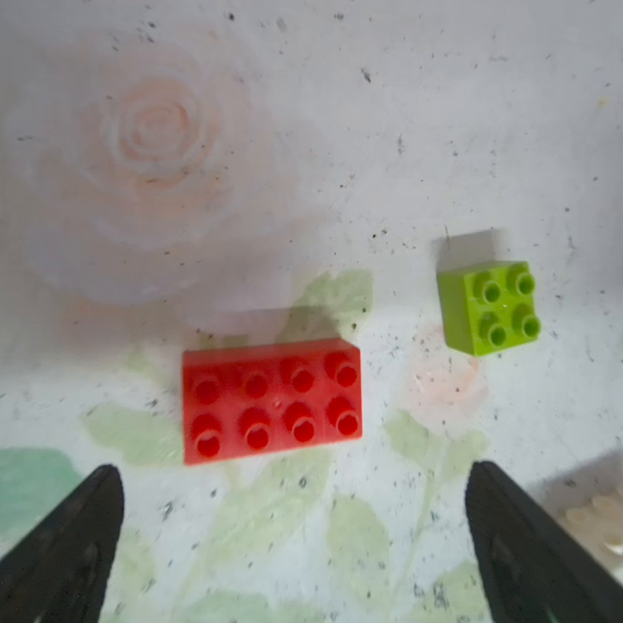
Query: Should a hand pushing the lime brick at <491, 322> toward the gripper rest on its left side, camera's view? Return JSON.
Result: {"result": "no"}
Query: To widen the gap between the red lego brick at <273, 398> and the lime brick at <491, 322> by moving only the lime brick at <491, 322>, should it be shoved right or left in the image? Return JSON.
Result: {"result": "right"}
